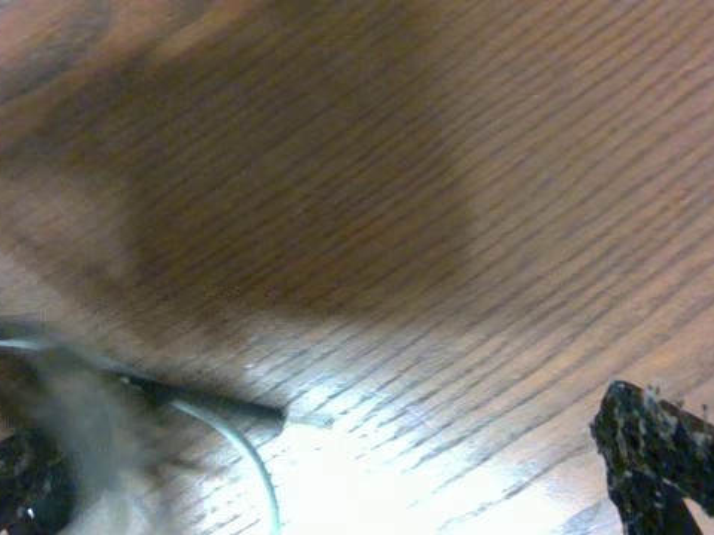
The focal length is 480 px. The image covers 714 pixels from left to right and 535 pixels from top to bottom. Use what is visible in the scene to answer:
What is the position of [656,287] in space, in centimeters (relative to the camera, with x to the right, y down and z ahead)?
(9.1, 0.6, 14.8)

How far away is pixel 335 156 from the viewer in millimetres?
141

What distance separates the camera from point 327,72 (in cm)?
13.9

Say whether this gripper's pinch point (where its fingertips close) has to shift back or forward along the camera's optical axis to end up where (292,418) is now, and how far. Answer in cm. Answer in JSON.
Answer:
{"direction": "forward", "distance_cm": 5.0}

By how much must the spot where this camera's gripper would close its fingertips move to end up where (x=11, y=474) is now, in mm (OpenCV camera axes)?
(-48, -3, -25)

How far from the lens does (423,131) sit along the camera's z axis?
14.2 cm

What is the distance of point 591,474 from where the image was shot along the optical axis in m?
0.151

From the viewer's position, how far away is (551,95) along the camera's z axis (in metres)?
0.143

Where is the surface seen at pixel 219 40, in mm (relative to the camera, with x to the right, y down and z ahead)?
(-40, -65, 137)

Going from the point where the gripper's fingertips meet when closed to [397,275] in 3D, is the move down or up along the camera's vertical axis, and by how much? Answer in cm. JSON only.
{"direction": "up", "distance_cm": 3.2}

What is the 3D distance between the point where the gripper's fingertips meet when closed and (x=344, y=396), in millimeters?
51

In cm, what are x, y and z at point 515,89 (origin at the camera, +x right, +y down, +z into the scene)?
(4.6, -5.2, 14.2)

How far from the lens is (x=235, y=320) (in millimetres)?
142

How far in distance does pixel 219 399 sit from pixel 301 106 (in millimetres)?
90

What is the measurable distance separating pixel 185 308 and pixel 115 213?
0.113 feet

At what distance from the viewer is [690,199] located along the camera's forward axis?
0.482ft

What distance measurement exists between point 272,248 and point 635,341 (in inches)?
4.46

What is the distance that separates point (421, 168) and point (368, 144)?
1.7 cm

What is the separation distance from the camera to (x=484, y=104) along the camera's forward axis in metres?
0.142

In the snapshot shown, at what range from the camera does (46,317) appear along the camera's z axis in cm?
14.0

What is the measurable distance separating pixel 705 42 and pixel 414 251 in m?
0.106

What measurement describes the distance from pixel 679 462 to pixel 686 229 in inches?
3.88
